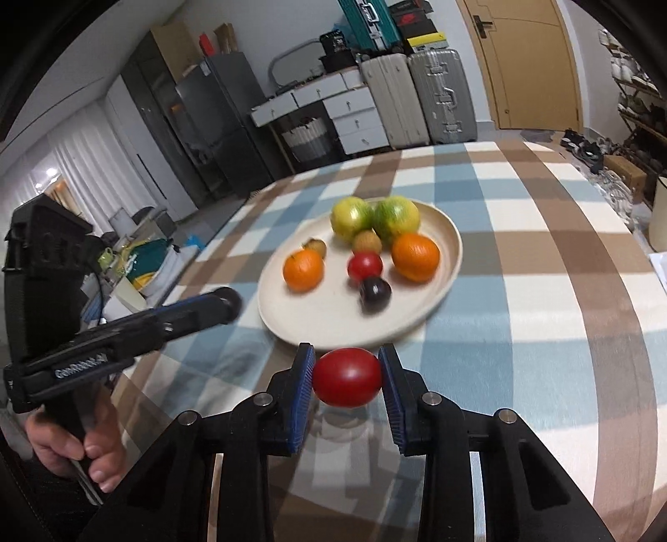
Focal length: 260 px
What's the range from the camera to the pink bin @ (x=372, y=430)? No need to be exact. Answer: I can't find the pink bin in this picture.
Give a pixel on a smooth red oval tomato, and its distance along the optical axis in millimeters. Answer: (x=347, y=377), 104 mm
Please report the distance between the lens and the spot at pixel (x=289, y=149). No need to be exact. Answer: Seen from the camera, the spot at pixel (x=289, y=149) lies at a depth of 2127 mm.
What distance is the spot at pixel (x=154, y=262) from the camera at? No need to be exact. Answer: The spot at pixel (x=154, y=262) is at a depth of 712 mm.
